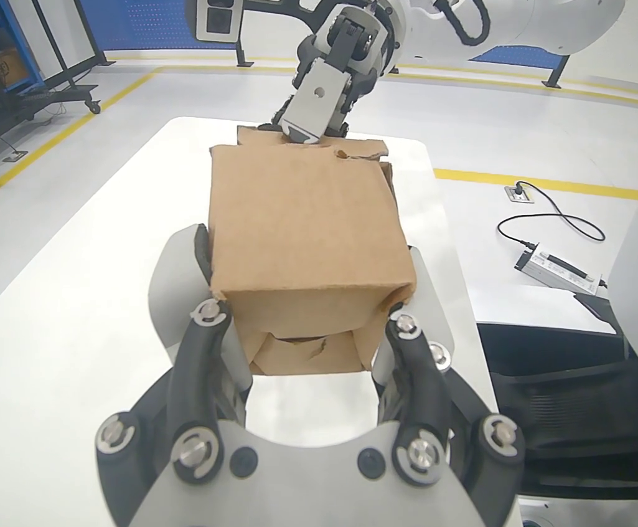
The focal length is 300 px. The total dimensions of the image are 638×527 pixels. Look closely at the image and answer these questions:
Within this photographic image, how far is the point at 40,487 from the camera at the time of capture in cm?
23.0

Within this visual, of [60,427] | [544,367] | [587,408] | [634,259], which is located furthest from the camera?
[544,367]

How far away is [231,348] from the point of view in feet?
0.306

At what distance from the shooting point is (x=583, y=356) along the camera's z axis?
615 mm

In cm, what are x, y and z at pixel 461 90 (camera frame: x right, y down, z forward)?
(120.6, -145.6, 242.9)

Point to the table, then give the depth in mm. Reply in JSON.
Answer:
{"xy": [56, 291], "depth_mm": 356}

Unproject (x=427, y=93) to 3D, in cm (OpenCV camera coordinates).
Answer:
(90.2, -140.1, 238.9)

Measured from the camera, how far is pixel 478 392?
12.33 inches

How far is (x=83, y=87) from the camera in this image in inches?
84.75

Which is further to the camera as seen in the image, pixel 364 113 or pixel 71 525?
pixel 364 113

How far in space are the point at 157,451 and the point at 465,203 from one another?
5.394ft

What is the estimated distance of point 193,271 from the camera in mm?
104

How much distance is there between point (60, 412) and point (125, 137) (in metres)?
2.086

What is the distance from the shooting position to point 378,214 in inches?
4.83

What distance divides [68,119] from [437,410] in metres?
2.910

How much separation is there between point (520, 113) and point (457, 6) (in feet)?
8.517

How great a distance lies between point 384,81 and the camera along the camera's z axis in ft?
8.383
